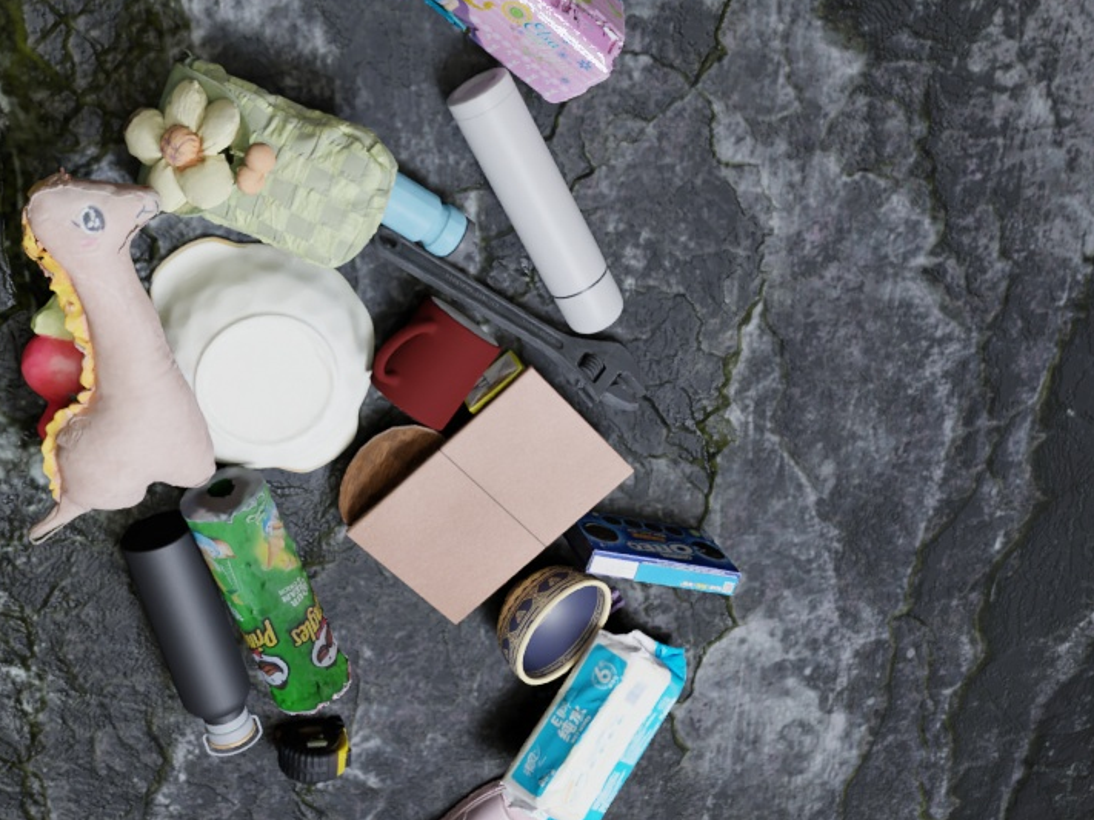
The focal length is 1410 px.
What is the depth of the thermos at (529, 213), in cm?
111.7
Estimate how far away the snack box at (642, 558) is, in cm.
126.9
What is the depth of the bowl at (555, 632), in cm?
127.0
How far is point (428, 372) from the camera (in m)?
1.085
